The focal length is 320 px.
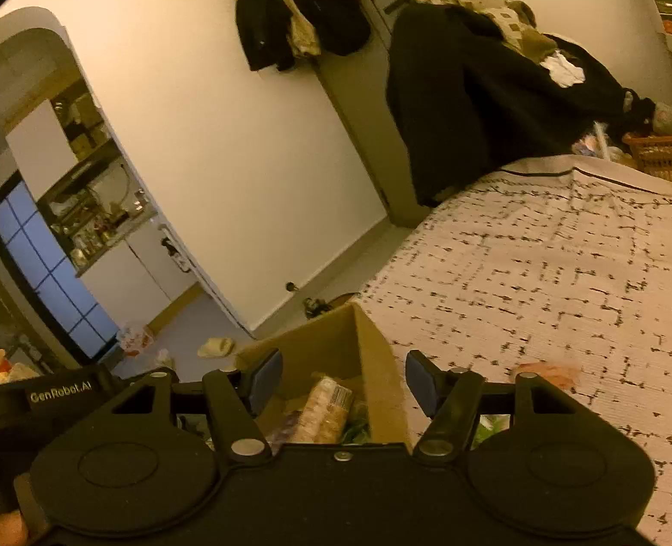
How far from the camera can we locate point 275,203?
1.315 m

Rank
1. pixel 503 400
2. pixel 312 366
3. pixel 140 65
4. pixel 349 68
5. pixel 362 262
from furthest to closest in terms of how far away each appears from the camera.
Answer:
pixel 362 262 → pixel 349 68 → pixel 140 65 → pixel 312 366 → pixel 503 400

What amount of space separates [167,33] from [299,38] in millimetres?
563

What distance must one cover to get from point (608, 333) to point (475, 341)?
5.48 inches

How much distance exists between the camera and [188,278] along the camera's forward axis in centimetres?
226.7

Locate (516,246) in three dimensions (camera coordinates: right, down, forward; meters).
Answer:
(0.226, -0.034, 0.357)

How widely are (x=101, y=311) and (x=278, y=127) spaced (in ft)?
7.599

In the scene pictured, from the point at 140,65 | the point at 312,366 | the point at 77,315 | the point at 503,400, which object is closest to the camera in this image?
the point at 503,400

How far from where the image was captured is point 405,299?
16.17 inches

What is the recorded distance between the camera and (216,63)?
1049 mm

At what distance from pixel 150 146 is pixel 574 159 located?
1276 millimetres

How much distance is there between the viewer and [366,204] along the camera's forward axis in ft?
5.120

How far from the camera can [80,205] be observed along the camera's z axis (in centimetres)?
200.3

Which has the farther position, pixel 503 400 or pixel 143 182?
pixel 143 182

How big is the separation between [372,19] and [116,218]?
7.708 ft

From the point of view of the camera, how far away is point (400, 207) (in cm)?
153.2

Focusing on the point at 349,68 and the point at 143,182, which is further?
the point at 349,68

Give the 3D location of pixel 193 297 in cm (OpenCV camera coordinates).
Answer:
(-108.5, 18.0, 227.3)

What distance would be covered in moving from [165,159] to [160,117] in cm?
17.8

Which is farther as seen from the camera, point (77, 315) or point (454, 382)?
point (77, 315)

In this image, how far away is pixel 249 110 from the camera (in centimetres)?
117.5

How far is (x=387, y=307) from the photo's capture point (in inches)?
16.33

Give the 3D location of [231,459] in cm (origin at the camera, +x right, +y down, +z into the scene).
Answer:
(-2.0, 3.5, 5.1)
